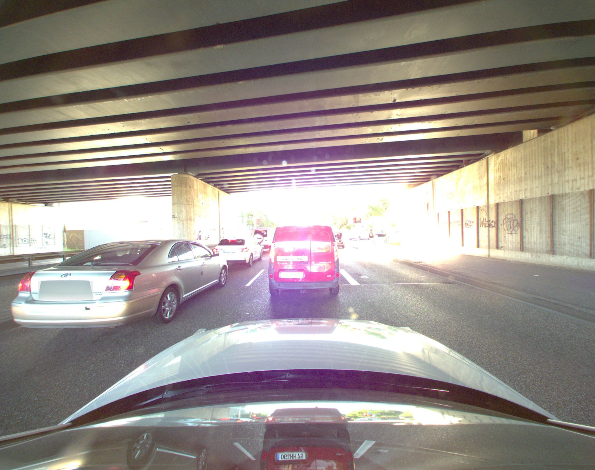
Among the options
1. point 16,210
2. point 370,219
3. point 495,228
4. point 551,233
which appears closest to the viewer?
point 551,233

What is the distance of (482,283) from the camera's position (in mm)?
6080

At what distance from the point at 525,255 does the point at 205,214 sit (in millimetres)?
16051

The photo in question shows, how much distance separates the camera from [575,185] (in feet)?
22.7

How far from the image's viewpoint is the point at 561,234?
289 inches

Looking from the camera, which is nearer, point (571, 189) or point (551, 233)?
point (571, 189)

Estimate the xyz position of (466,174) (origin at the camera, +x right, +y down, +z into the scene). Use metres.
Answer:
(8.53, -3.03, 11.52)

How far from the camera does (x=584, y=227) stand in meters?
6.72

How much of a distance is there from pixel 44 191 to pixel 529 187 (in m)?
30.2

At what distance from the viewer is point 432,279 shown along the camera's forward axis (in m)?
7.10

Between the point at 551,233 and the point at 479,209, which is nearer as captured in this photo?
the point at 551,233

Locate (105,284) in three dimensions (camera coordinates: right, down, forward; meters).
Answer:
(-2.70, 0.69, 3.07)

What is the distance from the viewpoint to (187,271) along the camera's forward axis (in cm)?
453

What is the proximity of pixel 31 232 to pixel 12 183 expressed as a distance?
8848mm

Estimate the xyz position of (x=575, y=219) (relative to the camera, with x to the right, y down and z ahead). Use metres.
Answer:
(8.54, -0.44, 6.94)

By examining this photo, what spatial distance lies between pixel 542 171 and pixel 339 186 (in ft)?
39.9

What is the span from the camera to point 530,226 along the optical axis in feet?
27.4

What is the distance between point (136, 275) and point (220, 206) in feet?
47.6

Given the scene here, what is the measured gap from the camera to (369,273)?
8.14 meters

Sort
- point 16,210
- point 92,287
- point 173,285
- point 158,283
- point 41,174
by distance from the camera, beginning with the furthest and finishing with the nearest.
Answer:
1. point 16,210
2. point 41,174
3. point 173,285
4. point 158,283
5. point 92,287

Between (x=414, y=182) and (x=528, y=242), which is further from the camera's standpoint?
(x=414, y=182)

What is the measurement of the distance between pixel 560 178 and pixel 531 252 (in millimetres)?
2677

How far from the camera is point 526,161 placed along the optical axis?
27.8ft
